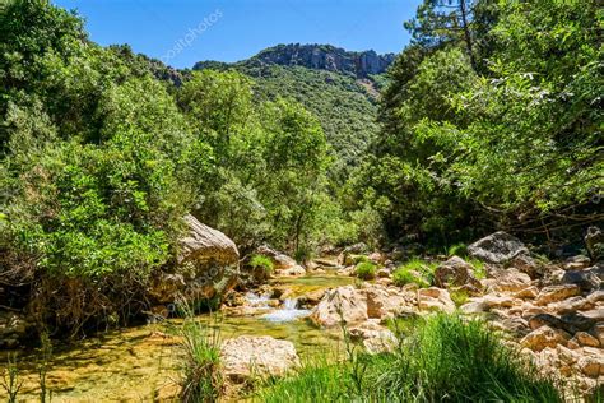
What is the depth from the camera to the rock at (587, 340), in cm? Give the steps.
Opposite edges: (574, 337), (599, 340)
Real size across the line of sight ≈ 33.9 cm
Size in the image = sqrt((599 - 574)^2 + (340 - 337)^2) = 25 px
Focal length ≈ 410 px
Depth = focal length * real size / size in the image = 410 * 33.9 / 25 = 556.0 cm
